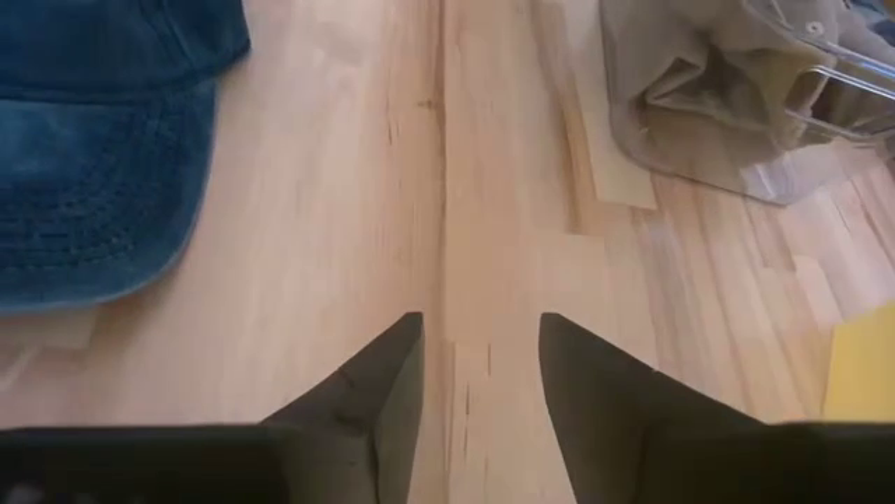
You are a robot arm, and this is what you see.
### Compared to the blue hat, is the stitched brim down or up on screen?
Down

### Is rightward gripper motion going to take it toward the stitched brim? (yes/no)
No

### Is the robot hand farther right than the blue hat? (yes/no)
Yes

